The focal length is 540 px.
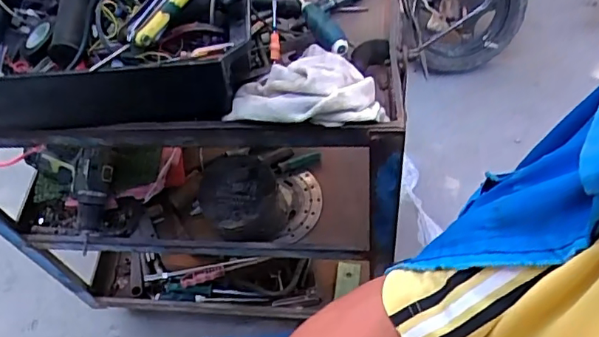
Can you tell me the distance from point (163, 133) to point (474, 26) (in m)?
1.112

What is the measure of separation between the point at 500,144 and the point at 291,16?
0.985 meters

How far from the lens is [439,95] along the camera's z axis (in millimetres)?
1438

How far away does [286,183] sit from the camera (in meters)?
0.931

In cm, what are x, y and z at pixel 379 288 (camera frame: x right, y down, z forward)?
(5.7, 8.5, 38.6)

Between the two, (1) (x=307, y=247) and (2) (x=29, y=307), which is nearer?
(1) (x=307, y=247)

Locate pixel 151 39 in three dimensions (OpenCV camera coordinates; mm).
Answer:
(-161, -141, 594)

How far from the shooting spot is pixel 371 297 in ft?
1.244

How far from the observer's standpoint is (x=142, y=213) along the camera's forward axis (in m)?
0.909

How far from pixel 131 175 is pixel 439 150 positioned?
821 mm

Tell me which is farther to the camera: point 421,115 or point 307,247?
point 421,115

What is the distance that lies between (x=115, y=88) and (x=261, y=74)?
174mm

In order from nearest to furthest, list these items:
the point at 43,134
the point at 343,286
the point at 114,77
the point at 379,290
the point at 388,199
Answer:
the point at 379,290 < the point at 114,77 < the point at 43,134 < the point at 388,199 < the point at 343,286

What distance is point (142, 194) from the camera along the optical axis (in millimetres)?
890

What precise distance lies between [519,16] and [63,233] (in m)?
1.264

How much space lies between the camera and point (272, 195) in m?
0.838

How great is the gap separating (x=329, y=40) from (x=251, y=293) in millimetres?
649

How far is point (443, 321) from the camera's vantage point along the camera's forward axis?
0.347 metres

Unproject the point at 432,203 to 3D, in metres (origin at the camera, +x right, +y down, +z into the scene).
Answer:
(0.326, 0.086, 1.338)

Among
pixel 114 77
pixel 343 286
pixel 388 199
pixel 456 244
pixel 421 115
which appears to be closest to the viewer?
pixel 456 244

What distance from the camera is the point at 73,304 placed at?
119.7cm

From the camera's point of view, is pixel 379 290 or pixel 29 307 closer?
pixel 379 290

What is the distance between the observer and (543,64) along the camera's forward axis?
1.558m
